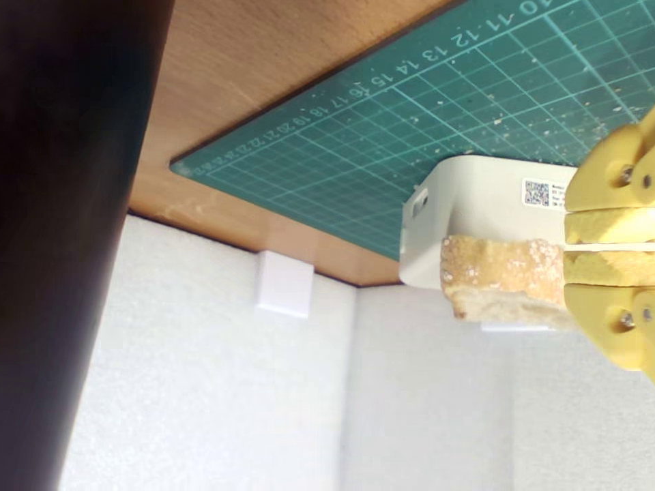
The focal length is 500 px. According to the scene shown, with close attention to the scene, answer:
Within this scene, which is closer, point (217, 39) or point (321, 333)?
point (217, 39)

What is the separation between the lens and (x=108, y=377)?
17.48 inches

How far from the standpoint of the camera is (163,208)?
46.9cm

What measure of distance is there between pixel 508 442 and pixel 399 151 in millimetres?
328

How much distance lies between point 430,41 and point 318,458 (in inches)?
20.48

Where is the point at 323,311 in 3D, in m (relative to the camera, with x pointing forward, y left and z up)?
(0.635, 0.004, -0.083)

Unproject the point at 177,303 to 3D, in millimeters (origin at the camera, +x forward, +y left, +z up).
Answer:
(498, 150, -58)

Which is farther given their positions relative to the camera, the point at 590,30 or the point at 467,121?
the point at 467,121

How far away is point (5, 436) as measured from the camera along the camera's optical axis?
0.073 m

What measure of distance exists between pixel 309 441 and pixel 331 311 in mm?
157

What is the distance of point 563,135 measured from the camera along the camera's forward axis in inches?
11.10

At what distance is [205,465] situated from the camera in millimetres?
503

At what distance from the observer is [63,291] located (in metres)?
0.083

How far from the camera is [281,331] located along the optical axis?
0.587 metres

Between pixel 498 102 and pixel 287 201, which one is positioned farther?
pixel 287 201

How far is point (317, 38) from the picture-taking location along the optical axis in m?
0.230

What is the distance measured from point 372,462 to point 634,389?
29.6 centimetres

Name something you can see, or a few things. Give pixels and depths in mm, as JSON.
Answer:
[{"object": "block", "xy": [498, 269], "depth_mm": 254}]
